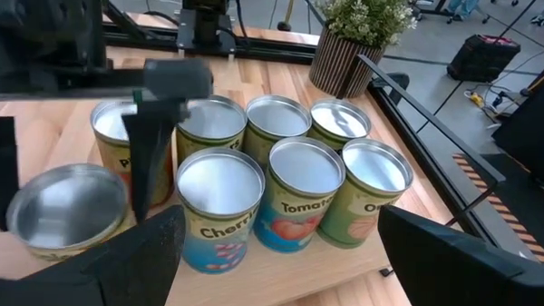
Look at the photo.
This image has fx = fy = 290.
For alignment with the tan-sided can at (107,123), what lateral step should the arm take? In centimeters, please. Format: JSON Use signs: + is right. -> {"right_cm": -14.1}
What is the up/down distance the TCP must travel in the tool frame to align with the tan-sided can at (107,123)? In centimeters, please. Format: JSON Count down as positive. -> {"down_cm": -0.2}
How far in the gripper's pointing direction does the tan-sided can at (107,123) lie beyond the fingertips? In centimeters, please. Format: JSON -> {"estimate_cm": 15.2}
